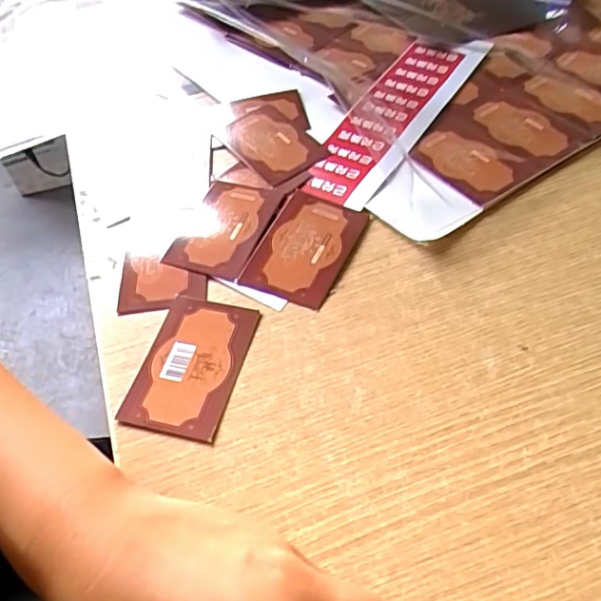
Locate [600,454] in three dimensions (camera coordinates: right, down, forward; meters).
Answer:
(0.140, 0.072, 0.265)

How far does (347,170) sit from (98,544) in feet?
0.968

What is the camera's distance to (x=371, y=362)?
30.6cm

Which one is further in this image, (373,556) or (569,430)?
(569,430)

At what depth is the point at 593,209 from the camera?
0.364 m

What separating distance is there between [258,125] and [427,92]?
0.453ft

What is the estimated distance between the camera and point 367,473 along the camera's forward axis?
26.9cm

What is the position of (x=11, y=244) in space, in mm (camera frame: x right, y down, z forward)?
(-838, -161, 1644)

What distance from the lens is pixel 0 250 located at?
165.8cm

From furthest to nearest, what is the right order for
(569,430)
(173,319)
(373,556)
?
1. (173,319)
2. (569,430)
3. (373,556)

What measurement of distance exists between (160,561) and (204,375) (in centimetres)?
13.2

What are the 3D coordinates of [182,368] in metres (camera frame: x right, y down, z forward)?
(-0.066, 0.038, 0.314)

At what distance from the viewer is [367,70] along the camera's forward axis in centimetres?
48.6

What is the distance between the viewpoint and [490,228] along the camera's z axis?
1.178 ft

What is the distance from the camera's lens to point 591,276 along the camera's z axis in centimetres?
33.0

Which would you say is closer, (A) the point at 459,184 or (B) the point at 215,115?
(A) the point at 459,184

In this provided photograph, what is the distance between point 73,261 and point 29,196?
1.298 ft

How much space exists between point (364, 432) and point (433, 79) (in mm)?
315

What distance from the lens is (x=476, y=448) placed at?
272mm

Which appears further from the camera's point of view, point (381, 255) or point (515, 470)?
point (381, 255)

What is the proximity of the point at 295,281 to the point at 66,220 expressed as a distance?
1.450 metres

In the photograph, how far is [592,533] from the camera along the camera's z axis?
0.799 feet

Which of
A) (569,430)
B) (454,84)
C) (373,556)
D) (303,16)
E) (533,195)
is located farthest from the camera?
(303,16)
